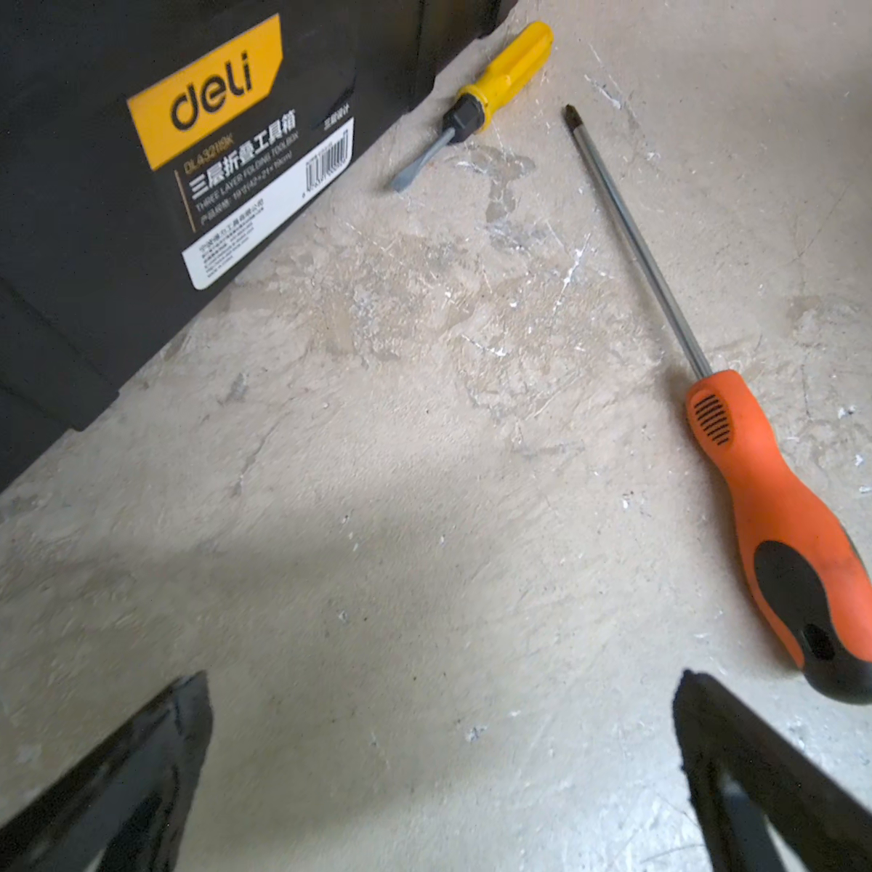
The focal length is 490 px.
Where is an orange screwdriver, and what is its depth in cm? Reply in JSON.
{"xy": [804, 570], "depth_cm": 15.6}
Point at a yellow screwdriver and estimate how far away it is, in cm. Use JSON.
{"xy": [523, 56], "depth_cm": 23.5}
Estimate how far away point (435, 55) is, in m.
0.216
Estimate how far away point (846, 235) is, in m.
0.251
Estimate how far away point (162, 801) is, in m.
0.082
